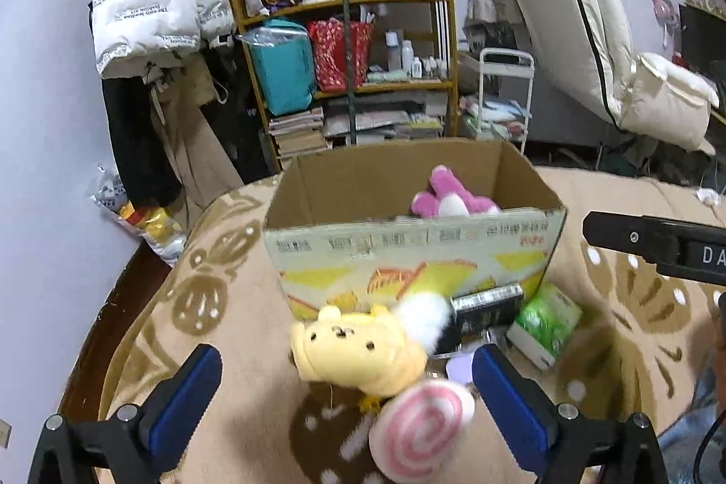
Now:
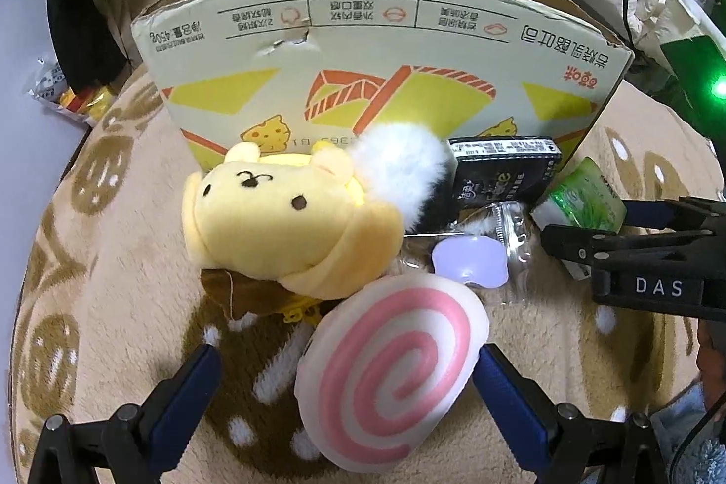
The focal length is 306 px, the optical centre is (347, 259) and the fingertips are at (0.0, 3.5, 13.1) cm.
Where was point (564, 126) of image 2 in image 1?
[526, 271]
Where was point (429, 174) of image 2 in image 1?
[441, 323]
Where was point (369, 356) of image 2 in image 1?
[409, 420]
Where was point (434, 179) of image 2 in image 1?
[444, 327]
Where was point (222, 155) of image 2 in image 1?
[315, 313]
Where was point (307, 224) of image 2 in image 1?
[375, 357]
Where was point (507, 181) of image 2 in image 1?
[490, 316]
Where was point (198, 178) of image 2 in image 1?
[302, 327]
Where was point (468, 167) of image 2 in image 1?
[464, 315]
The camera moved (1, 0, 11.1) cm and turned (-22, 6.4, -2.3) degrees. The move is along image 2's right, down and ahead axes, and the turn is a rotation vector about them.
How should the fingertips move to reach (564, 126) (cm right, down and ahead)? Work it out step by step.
In image 1: (526, 271)
Lens distortion: too large to triangulate
Depth by eye ~ 13.1 cm
Right of the camera ~ 12.6 cm
Down from the camera ~ -7.7 cm
From the fingertips = (right, down, depth) - fingertips = (12.6, -7.7, 13.1) - (0.0, 3.5, 13.1) = (12.6, -11.2, 0.0) cm
If I closed now, would that point be between the fingertips? no
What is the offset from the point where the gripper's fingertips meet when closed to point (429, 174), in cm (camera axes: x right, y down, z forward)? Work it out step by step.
In image 1: (441, 323)
Lens distortion: too large to triangulate
Depth by eye ~ 13.0 cm
Right of the camera ~ 3.7 cm
Down from the camera ~ -3.8 cm
From the fingertips = (right, down, depth) - fingertips = (3.7, -3.8, 13.0) - (0.0, 3.5, 13.1) = (3.7, -7.3, -0.1) cm
If I closed now, would that point be between the fingertips? no
